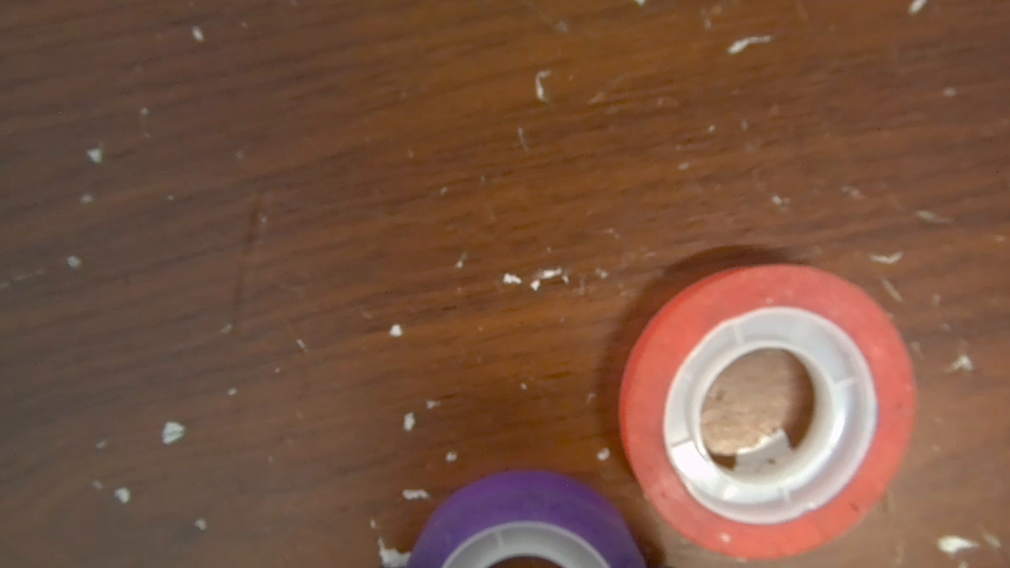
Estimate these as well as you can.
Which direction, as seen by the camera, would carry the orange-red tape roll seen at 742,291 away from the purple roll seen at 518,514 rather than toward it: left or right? right
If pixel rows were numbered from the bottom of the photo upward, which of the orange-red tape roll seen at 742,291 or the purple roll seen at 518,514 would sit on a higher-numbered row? the orange-red tape roll
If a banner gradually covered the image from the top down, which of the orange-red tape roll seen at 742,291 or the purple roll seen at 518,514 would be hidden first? the orange-red tape roll
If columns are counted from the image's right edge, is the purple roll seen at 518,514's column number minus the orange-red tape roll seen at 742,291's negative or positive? positive
